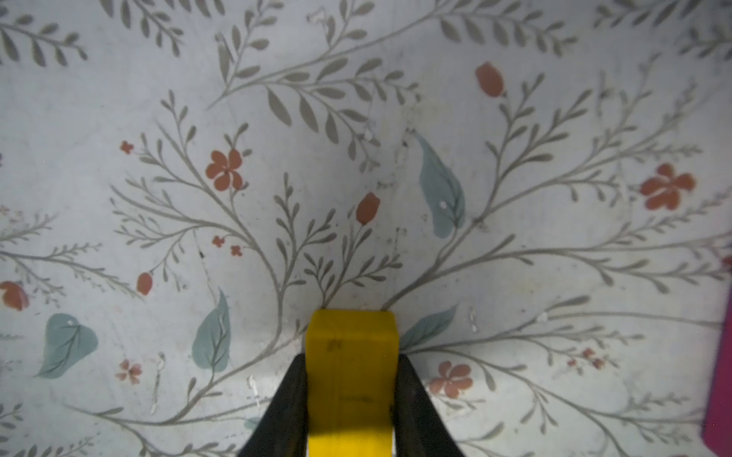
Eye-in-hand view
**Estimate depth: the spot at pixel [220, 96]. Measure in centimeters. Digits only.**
7.9

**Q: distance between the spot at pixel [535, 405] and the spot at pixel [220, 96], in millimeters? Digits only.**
151

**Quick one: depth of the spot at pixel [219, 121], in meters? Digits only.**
0.081

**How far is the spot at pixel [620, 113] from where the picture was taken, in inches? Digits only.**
3.0

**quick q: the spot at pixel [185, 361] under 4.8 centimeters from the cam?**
nope

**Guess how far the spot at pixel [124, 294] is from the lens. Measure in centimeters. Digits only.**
9.5

